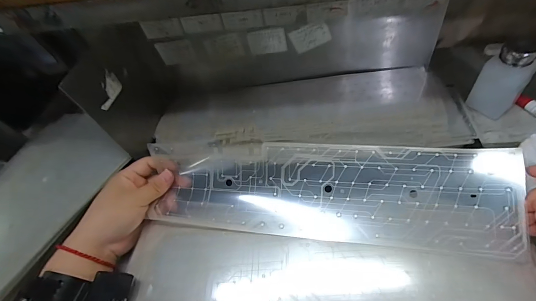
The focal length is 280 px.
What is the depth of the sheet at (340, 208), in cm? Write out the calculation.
Opposite edges: (151, 208), (525, 215)
Real size ≈ 43.4 cm
Size in the image = sqrt((525 - 151)^2 + (215 - 208)^2) = 374 px
Distance = focal length * real size / size in the image = 280 * 43.4 / 374 = 32.5 cm
